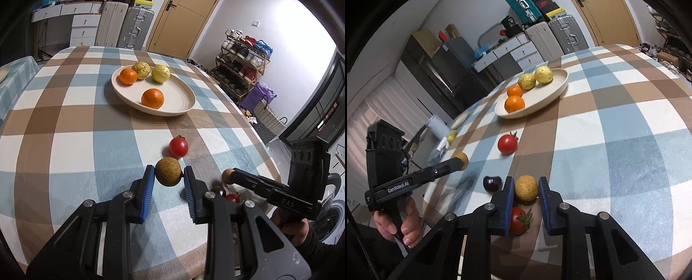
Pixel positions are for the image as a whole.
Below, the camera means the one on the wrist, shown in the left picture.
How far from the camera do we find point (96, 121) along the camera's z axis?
19.1cm

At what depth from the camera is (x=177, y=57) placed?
241.2 centimetres

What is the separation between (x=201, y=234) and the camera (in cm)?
13.6

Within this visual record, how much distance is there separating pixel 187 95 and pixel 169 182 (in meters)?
0.259

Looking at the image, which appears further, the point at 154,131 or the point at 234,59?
the point at 234,59

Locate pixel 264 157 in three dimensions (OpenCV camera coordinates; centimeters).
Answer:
(29.2, 6.8, 32.8)

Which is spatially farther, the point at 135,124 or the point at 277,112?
the point at 277,112

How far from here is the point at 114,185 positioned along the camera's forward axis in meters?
0.143

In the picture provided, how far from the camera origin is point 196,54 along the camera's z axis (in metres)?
2.353

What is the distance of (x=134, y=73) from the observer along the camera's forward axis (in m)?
0.268

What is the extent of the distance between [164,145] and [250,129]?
13.67 inches

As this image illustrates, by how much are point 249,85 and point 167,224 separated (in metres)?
1.726

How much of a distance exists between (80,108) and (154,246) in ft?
0.783

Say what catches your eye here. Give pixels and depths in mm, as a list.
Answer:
- table (65,129): 157 mm
- red tomato (178,147): 191 mm
- small brown round fruit (168,174): 117 mm
- cream plate (183,101): 320 mm
- shoe rack (241,62): 1431 mm

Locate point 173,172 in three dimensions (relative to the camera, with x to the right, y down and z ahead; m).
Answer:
(0.004, 0.034, 0.118)

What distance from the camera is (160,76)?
0.311m

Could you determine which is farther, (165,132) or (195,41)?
(195,41)

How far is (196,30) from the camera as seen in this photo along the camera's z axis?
6.474 ft
